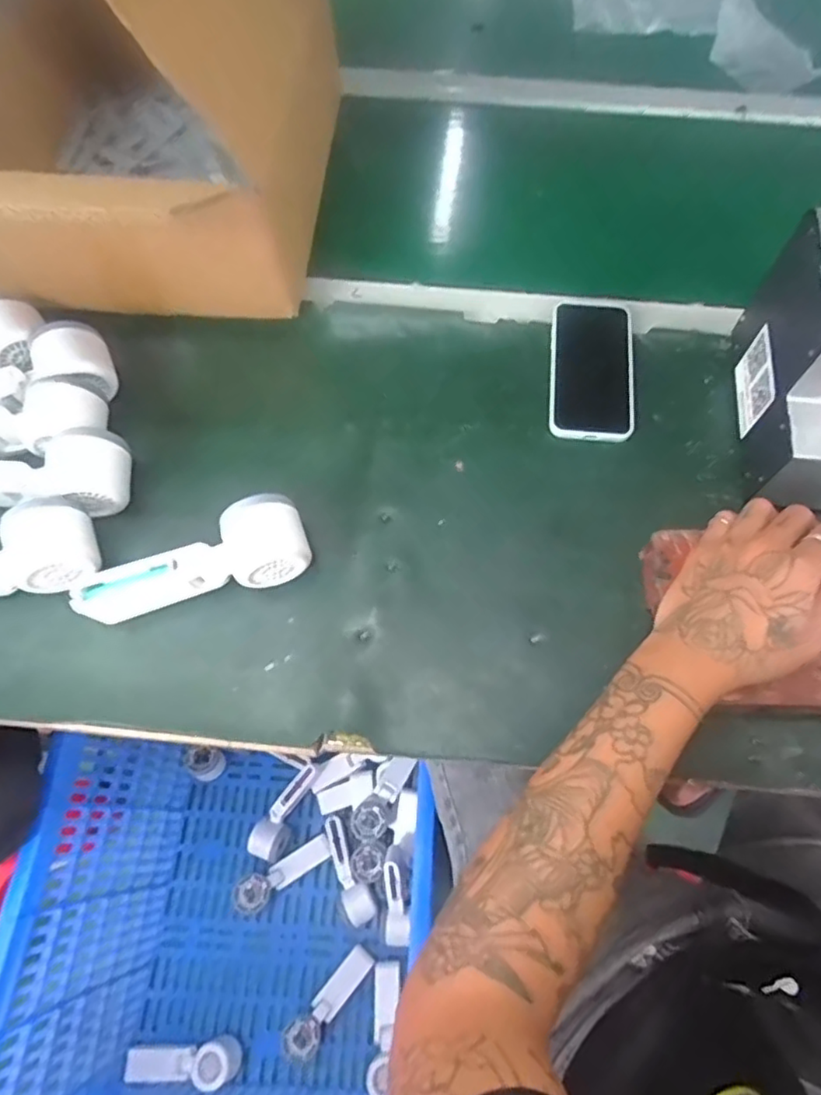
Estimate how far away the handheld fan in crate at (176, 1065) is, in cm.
91.9
